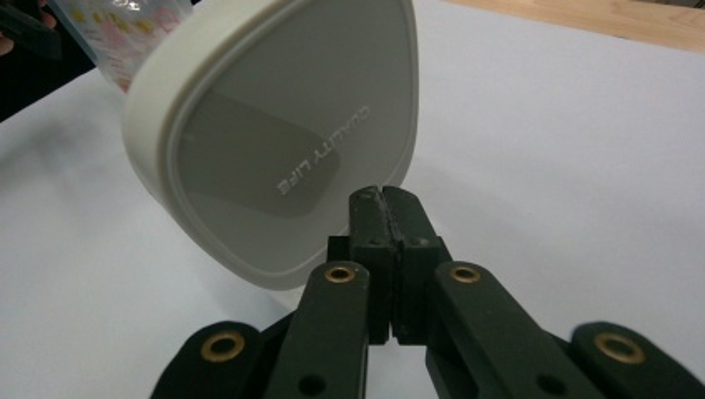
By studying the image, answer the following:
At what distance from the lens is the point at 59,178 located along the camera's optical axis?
363 millimetres

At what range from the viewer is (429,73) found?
32.1 cm

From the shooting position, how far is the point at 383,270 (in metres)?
0.081

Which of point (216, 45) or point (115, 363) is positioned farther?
point (115, 363)

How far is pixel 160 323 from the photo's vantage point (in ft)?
0.771

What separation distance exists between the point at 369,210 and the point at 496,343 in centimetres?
5.2

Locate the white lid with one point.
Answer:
[283,142]

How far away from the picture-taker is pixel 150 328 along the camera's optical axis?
235mm

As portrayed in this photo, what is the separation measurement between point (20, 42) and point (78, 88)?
0.778ft

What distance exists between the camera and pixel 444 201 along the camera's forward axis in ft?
0.778

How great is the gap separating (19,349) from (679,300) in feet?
1.311

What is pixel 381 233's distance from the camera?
0.086 meters

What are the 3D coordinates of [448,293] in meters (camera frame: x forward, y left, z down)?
(0.067, -0.018, 0.018)

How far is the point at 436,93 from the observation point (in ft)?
0.993

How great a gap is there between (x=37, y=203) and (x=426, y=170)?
0.369 metres

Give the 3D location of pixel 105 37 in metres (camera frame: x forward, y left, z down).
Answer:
(0.273, 0.188, -0.123)

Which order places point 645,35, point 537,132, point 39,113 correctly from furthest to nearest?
point 39,113 > point 645,35 > point 537,132
